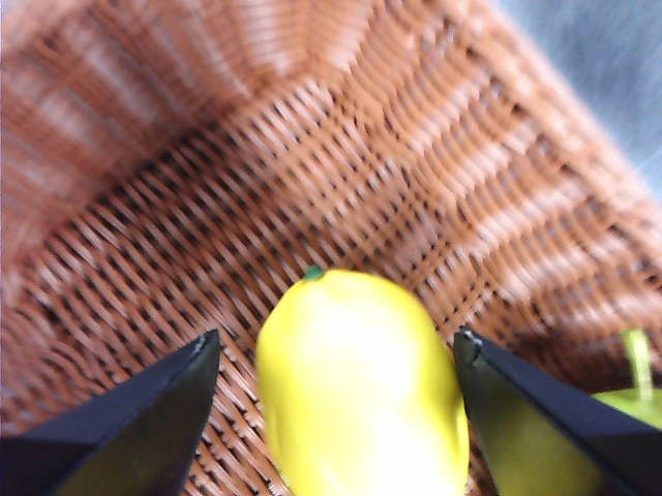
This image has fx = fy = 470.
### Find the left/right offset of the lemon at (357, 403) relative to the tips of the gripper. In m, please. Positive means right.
0.004

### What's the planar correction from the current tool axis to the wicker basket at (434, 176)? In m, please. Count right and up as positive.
0.035, 0.037

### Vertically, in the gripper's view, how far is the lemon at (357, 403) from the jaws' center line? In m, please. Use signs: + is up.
-0.002

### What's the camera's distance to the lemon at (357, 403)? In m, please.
0.111

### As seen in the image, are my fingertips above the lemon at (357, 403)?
yes

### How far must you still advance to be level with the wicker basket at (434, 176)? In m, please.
0.055

